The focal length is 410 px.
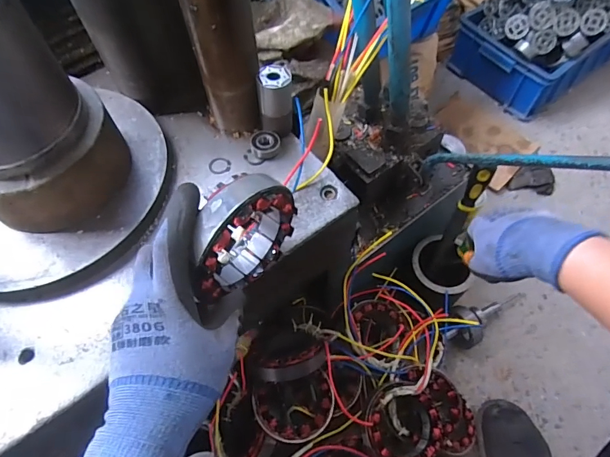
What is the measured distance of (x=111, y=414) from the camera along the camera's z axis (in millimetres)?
275

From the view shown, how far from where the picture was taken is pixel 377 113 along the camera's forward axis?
1.990ft

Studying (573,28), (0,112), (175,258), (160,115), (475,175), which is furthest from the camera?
(573,28)

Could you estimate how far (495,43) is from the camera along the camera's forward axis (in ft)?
3.388

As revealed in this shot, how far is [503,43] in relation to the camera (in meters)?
1.019

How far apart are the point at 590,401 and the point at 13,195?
0.930m

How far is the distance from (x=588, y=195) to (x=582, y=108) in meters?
0.307

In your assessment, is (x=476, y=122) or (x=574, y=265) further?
(x=476, y=122)

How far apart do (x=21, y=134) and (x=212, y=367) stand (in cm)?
25.0

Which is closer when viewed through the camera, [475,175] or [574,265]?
[574,265]

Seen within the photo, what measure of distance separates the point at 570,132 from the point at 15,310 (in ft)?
4.099

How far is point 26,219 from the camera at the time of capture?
15.31 inches

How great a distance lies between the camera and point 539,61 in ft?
3.262

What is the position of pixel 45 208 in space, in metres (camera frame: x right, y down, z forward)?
(-0.241, -0.019, 0.382)

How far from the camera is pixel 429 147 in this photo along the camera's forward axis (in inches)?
24.33

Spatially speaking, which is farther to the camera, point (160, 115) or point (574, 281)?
point (160, 115)

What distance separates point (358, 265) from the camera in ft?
2.003

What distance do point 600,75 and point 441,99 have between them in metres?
0.496

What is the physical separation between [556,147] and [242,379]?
3.240 feet

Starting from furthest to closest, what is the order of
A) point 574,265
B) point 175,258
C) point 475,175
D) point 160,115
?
point 475,175 → point 160,115 → point 574,265 → point 175,258

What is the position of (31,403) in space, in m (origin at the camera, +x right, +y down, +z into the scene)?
(-0.235, 0.151, 0.355)

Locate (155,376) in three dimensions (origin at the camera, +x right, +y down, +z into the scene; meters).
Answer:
(-0.100, 0.099, 0.275)

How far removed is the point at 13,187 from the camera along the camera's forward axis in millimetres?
351
